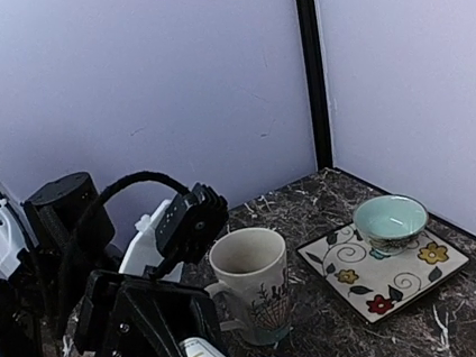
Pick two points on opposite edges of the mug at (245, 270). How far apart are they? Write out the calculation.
Physical size: about 15.3 cm
Edge pixels: (242, 229), (251, 343)
Size in pixels = sqrt((251 - 242)^2 + (343 - 229)^2) = 114 px
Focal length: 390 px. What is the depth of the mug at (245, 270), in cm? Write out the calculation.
Depth = focal length * physical size / size in pixels = 390 * 15.3 / 114 = 52.3 cm
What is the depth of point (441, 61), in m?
0.566
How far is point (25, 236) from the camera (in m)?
0.315
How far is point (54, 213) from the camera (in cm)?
27.3
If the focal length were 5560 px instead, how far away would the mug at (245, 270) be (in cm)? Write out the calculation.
Depth = focal length * physical size / size in pixels = 5560 * 15.3 / 114 = 746.2 cm
